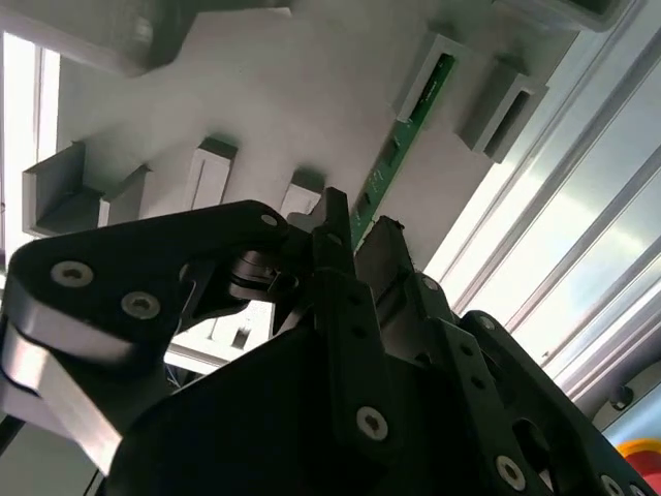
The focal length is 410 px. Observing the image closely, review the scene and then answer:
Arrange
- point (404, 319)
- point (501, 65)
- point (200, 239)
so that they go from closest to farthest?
1. point (200, 239)
2. point (404, 319)
3. point (501, 65)

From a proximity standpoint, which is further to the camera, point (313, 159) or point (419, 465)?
point (313, 159)

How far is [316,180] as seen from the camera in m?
0.209

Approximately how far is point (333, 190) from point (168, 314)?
91mm

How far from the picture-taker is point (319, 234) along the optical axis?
11.9cm

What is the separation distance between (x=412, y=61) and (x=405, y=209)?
0.238 ft

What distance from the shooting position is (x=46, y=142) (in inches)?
8.38

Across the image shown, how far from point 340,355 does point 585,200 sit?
0.201 m

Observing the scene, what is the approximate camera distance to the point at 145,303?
0.239 ft

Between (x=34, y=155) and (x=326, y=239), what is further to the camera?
(x=34, y=155)

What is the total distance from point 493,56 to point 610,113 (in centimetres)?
6.7

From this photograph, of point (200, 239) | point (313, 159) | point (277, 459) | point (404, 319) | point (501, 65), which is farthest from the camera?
point (313, 159)

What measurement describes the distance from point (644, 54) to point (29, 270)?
23.7cm

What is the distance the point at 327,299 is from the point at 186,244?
3.4 centimetres

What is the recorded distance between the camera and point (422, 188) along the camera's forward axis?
8.30 inches

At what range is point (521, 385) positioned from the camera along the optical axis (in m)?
0.103

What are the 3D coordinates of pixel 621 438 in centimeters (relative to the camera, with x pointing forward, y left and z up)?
(26.0, -18.8, -12.4)

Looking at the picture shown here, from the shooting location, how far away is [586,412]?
30.3cm

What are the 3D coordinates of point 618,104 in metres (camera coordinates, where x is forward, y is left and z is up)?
(0.190, -0.136, 0.066)

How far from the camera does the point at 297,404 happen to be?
0.071 m

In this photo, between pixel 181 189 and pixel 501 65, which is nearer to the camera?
pixel 501 65

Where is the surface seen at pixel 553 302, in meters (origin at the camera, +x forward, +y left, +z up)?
(0.254, -0.140, -0.036)

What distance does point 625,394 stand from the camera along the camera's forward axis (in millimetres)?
264
